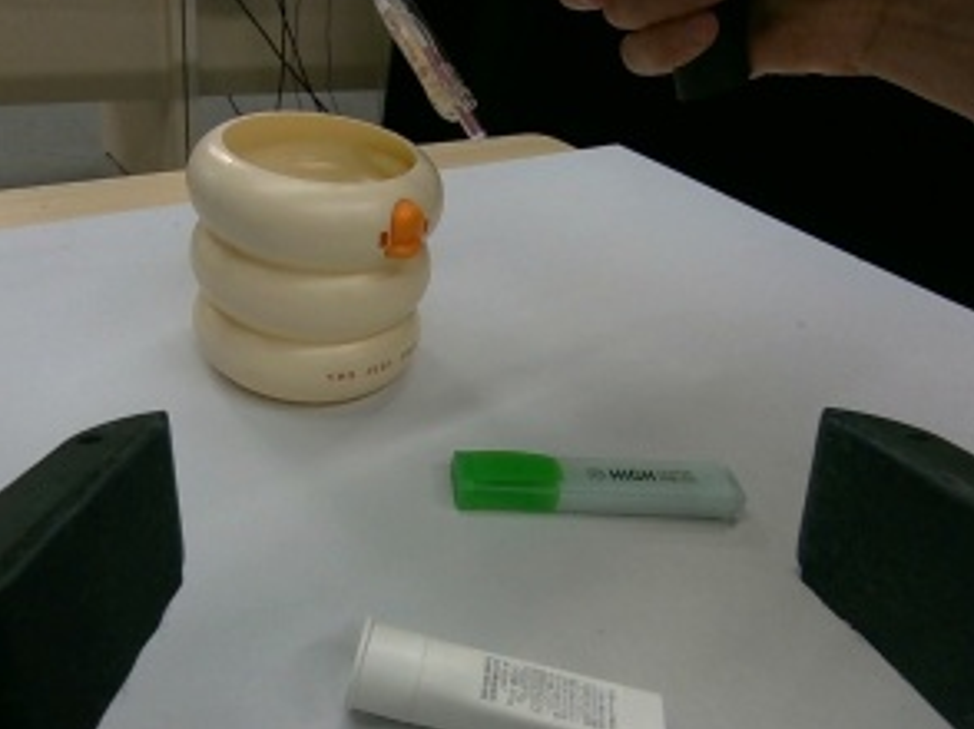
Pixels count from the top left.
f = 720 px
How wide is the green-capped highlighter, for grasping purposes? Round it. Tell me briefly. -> Around 2 centimeters, I'd say.
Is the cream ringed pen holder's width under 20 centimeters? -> Yes.
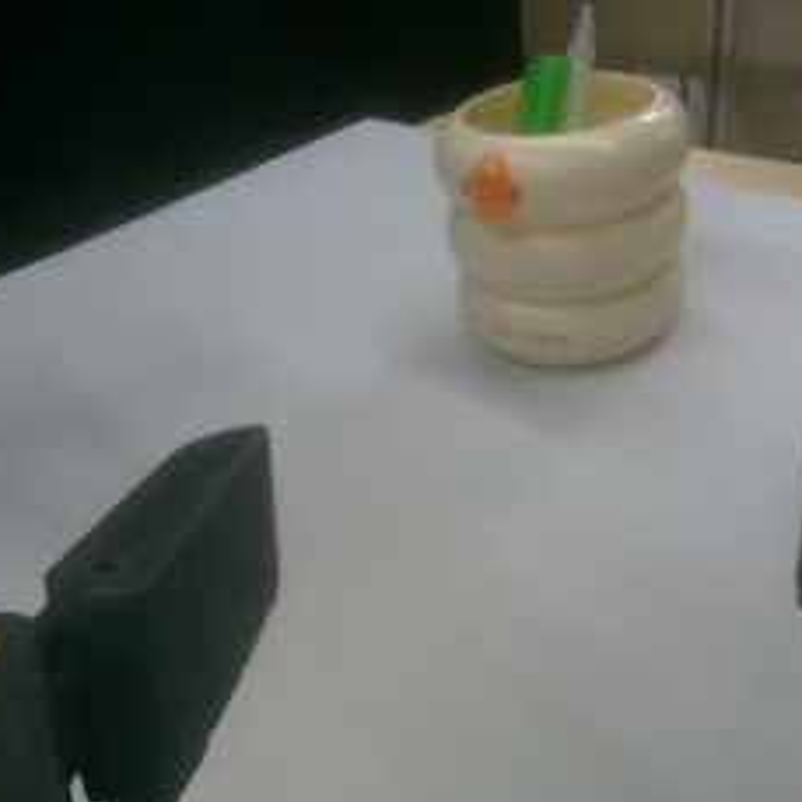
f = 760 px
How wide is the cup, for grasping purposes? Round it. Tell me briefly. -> Around 9 centimeters, I'd say.
